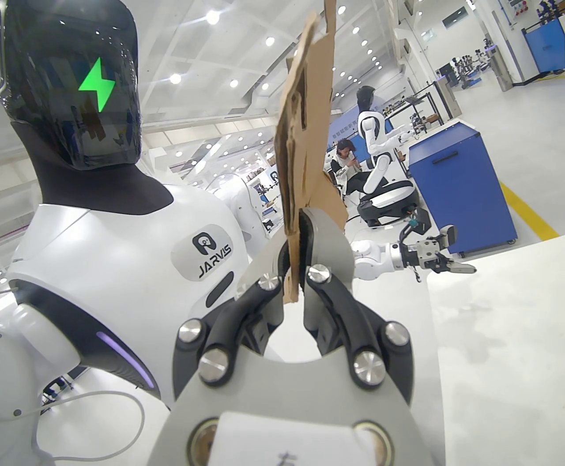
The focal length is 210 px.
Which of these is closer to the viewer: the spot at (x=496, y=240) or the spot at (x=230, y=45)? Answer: the spot at (x=496, y=240)
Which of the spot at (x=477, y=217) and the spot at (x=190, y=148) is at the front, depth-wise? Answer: the spot at (x=477, y=217)
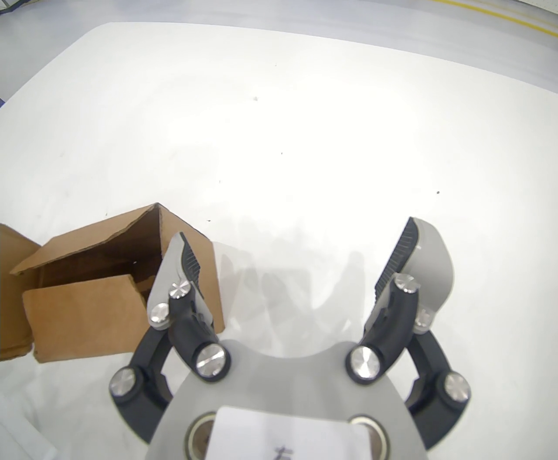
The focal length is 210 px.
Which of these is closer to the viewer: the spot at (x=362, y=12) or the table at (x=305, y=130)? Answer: the table at (x=305, y=130)
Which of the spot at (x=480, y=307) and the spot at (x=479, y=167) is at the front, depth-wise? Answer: the spot at (x=480, y=307)
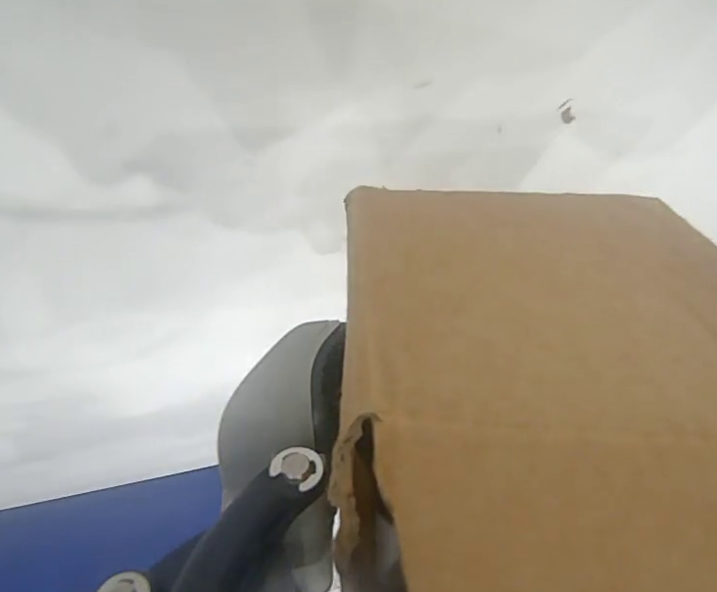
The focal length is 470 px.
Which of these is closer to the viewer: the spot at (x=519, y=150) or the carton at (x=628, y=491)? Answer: the carton at (x=628, y=491)
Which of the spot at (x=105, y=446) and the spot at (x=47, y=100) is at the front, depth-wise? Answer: the spot at (x=47, y=100)
